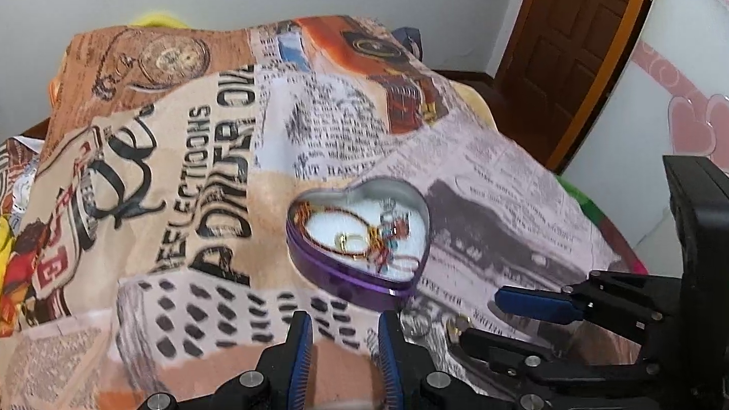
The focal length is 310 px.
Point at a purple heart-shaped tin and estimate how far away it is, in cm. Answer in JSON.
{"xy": [346, 278], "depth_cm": 18.4}
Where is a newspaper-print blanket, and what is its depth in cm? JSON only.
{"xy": [225, 170], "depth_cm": 23.5}
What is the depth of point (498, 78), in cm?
176.4
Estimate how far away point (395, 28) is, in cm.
134.6
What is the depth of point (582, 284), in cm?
14.5
